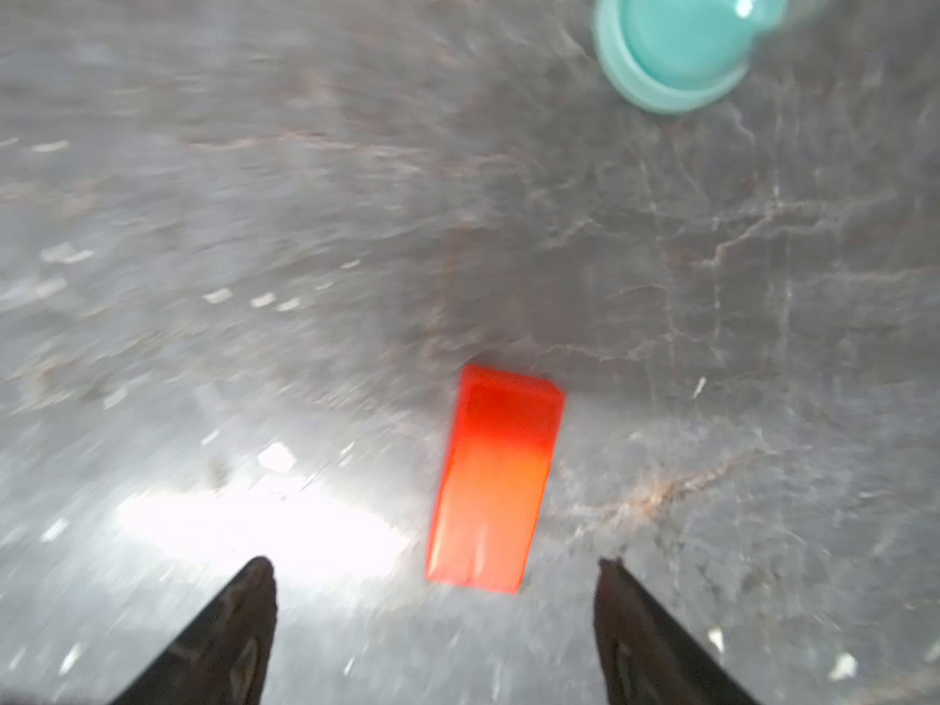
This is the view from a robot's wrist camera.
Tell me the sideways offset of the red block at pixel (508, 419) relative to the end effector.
Just about 18 millimeters to the right.

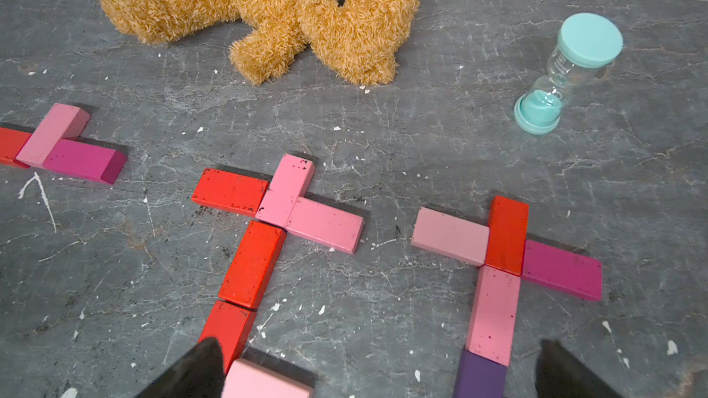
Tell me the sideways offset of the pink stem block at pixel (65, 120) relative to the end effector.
Just about 312 millimeters to the left.

